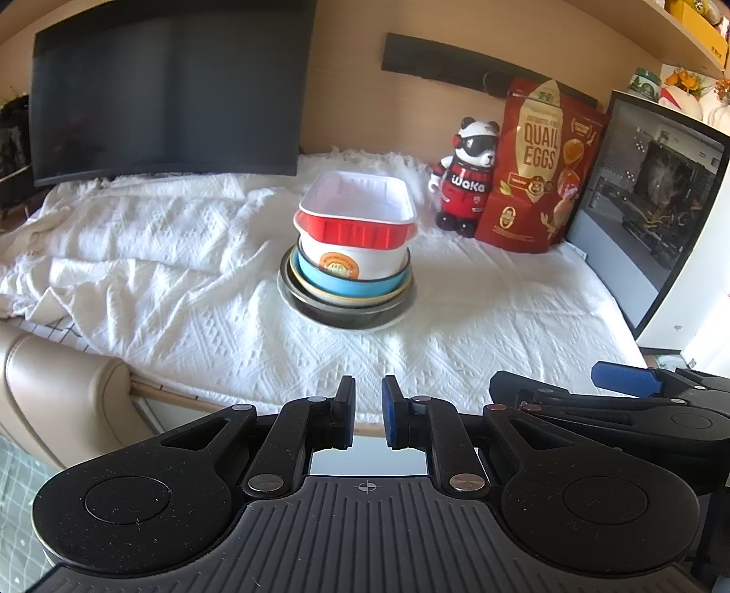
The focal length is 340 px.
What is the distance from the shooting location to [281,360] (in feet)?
1.238

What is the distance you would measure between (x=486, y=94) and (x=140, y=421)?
833 mm

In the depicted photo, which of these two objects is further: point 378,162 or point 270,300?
point 378,162

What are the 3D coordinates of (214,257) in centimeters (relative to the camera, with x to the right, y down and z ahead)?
(-22.8, -6.6, 47.9)

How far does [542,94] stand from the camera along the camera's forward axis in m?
0.478

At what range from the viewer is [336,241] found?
0.352 metres

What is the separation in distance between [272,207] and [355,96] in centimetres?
30.4

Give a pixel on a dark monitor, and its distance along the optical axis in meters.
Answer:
[169, 86], 0.481 meters

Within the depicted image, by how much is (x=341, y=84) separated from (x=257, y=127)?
0.206 m

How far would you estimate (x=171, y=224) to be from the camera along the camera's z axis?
19.93 inches

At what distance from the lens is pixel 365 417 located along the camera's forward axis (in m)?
0.338

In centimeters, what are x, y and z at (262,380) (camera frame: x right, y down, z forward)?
(-11.1, 8.5, 35.0)

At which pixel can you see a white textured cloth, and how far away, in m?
(183,291), 0.420 m

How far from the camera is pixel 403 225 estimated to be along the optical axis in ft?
1.129

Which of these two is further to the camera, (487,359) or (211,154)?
(211,154)

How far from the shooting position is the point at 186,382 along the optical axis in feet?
1.077

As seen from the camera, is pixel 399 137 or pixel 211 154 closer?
pixel 211 154

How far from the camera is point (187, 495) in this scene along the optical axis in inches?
2.06

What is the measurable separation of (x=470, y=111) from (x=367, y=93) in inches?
8.80
